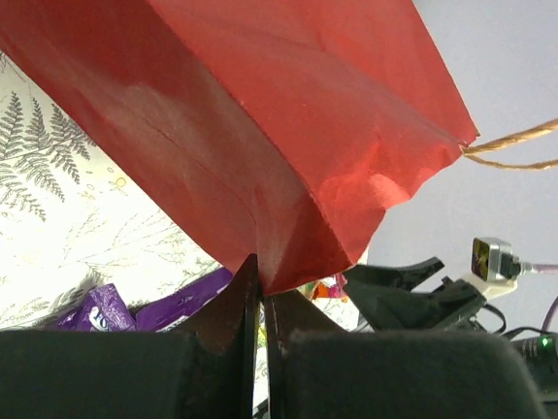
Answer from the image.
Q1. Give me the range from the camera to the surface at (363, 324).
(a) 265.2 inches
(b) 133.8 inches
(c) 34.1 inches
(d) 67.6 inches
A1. (c) 34.1 inches

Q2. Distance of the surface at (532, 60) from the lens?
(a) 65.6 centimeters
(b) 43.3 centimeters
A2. (a) 65.6 centimeters

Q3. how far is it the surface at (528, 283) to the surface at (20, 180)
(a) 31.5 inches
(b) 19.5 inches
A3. (a) 31.5 inches

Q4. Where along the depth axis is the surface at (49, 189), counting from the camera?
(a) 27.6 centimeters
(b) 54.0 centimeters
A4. (a) 27.6 centimeters

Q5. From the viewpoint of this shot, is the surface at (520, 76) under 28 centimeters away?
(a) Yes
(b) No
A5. (b) No

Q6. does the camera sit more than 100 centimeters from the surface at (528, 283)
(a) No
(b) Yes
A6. (a) No

